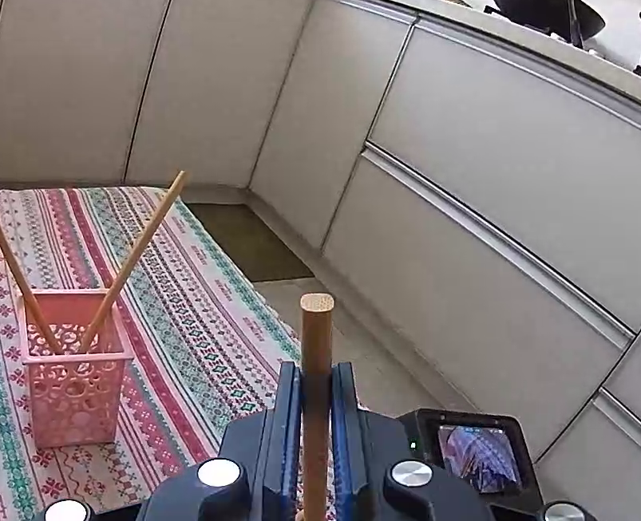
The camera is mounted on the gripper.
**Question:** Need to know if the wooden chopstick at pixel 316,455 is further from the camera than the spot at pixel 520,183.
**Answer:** No

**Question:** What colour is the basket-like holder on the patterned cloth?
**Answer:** Pink

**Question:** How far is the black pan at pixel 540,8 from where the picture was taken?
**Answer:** 93.6 centimeters

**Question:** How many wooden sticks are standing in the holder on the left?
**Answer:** Two sticks

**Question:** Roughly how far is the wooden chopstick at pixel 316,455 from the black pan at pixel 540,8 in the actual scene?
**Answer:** 114.3 centimeters

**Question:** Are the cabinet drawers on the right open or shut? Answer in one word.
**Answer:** Shut

